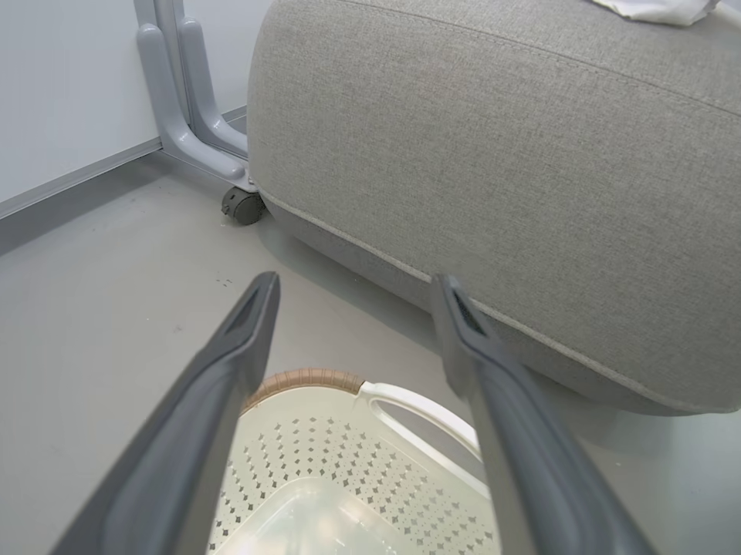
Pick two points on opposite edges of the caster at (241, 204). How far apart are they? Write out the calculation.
True size ≈ 6.0 cm
Endpoints: (225, 194), (260, 217)
Apparent size = √((260 - 225)² + (217 - 194)²) = 42 px
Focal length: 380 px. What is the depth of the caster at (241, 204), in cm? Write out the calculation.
Depth = focal length × true size / apparent size = 380 × 6.0 / 42 = 54.3 cm
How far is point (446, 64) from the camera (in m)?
0.278
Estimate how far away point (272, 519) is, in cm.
28.4
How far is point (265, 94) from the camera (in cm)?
37.4
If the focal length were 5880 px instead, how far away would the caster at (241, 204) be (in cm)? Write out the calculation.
Depth = focal length × true size / apparent size = 5880 × 6.0 / 42 = 840.0 cm
